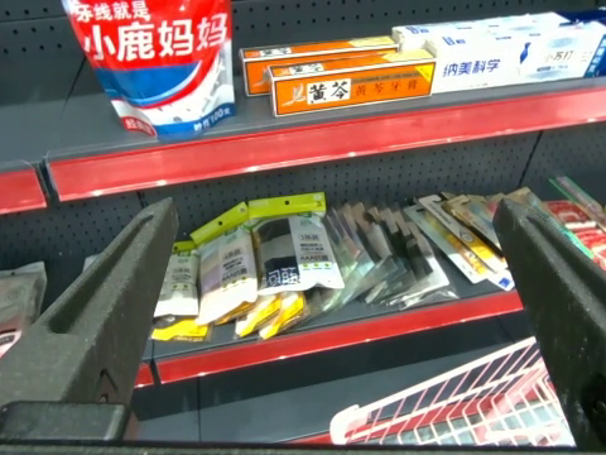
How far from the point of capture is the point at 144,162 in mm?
419

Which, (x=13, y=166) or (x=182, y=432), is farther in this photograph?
(x=182, y=432)

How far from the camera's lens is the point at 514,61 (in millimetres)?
470

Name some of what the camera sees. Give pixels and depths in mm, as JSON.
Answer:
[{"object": "cart", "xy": [467, 405], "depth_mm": 955}]

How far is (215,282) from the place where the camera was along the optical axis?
0.731 metres

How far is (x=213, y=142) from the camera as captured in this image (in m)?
0.425

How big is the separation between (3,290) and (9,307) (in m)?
0.043

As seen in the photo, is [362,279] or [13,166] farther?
[362,279]

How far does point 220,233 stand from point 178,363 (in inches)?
9.71

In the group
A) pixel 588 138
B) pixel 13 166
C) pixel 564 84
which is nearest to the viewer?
pixel 13 166

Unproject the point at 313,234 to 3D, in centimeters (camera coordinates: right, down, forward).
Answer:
(1.8, 1.2, 74.5)

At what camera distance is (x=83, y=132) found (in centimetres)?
44.5

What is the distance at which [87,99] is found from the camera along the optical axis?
504mm

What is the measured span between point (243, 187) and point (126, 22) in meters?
0.475

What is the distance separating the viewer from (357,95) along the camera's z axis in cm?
45.4

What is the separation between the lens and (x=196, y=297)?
0.732m

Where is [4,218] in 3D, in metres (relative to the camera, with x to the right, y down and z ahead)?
(-0.554, -0.018, 0.769)

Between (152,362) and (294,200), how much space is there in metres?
0.381
